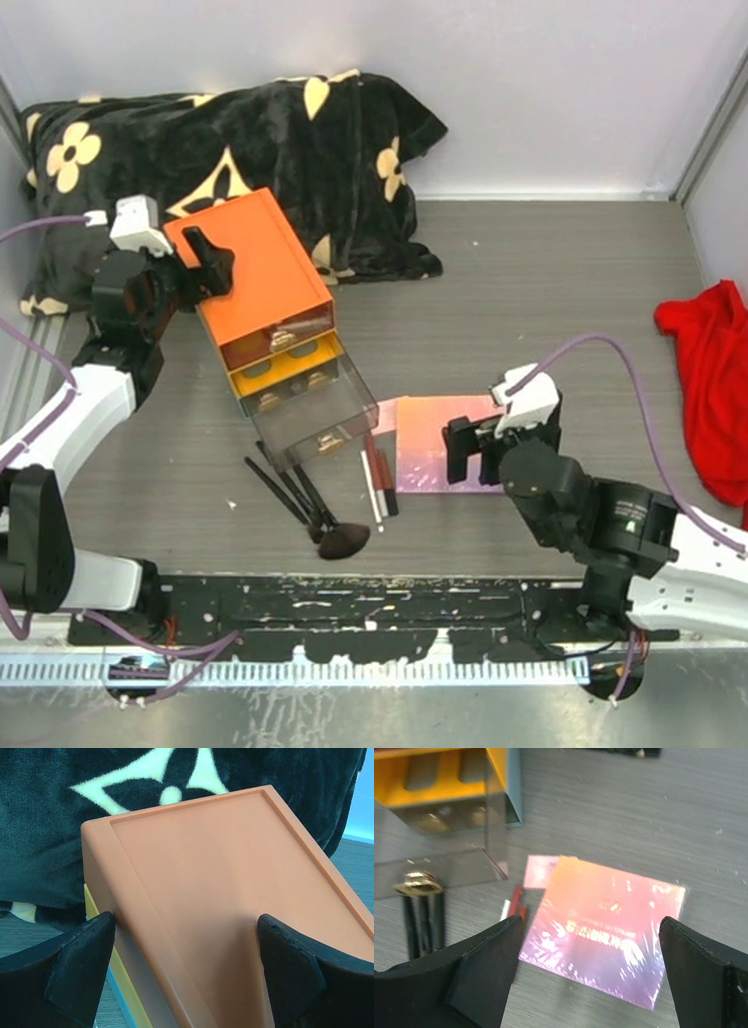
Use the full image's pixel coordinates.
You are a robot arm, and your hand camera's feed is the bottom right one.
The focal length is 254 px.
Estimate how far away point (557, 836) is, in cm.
39.2
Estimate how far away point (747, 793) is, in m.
0.413
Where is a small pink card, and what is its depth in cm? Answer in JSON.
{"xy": [539, 870], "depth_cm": 35.8}
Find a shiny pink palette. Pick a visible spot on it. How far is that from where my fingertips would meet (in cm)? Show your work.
Where the fingertips would meet: at (589, 921), depth ≈ 14.9 cm
Shiny pink palette: at (606, 923), depth ≈ 30.8 cm
Ahead = object depth - fingertip depth = 30.8 - 14.9 = 15.9 cm
Right of the fingertips ≈ 1.8 cm
Down from the fingertips ≈ 2.1 cm
Straight-line distance = √(ahead² + right² + down²) = √(15.9² + 1.8² + 2.1²) = 16.1 cm
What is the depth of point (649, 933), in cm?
29.7
